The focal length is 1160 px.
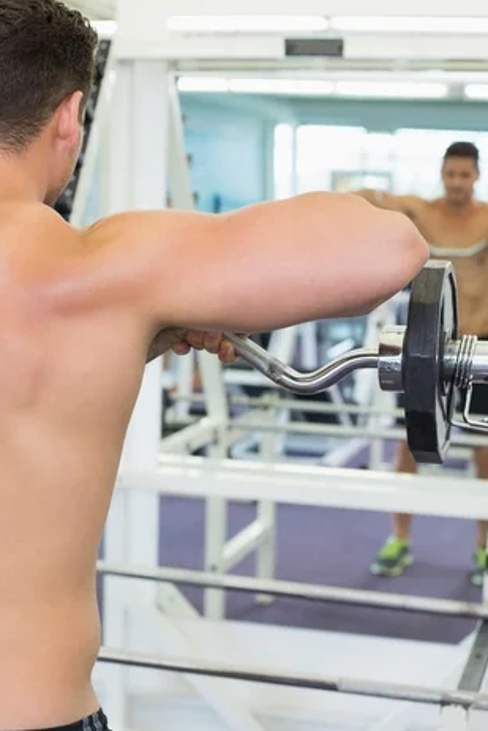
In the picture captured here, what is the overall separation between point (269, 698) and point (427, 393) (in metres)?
2.33

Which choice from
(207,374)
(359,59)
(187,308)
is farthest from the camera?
(207,374)

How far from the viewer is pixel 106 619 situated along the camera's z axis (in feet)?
11.0

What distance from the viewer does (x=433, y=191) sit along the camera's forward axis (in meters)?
9.41

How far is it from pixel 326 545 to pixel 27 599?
14.5 ft

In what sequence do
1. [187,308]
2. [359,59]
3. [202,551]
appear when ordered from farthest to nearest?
[202,551] > [359,59] > [187,308]

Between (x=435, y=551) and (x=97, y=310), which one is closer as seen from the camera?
(x=97, y=310)

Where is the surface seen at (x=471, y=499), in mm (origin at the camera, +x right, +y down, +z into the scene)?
(597, 353, 3051)

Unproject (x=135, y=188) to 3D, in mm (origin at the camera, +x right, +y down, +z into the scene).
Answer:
(-312, -507, 3334)

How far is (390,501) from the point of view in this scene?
3.07 metres

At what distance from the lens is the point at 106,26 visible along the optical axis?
11.2 feet

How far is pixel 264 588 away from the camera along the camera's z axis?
2417 mm

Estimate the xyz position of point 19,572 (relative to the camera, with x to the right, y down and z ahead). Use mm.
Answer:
(-243, 225, 1260)

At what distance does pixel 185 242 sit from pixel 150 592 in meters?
2.35

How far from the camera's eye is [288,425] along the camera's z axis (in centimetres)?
445

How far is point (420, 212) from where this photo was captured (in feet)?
15.4

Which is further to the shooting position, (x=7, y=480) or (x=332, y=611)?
(x=332, y=611)

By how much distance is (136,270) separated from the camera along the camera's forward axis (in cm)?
119

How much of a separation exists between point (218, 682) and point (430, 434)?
7.17 ft

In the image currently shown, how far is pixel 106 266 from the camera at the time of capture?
1.20 m

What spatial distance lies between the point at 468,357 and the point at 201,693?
90.1 inches

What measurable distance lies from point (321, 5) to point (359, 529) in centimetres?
340
